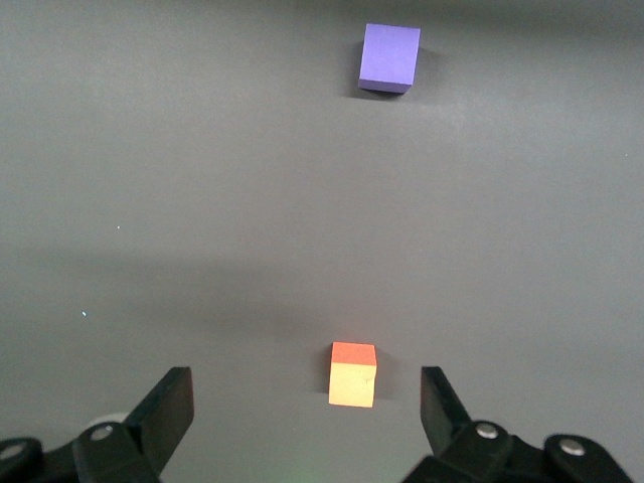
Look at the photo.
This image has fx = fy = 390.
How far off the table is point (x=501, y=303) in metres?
0.000 m

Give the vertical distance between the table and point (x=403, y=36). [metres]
0.058 m

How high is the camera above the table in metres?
0.530 m

